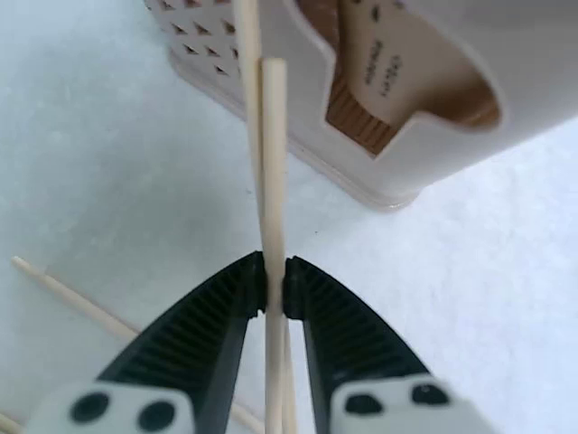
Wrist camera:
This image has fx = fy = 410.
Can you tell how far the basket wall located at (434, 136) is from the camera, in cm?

10

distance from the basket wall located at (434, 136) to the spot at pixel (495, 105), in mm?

20

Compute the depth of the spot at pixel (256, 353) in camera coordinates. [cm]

19

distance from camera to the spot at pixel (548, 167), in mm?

197

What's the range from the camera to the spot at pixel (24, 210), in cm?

20

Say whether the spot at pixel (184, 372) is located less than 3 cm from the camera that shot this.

No.

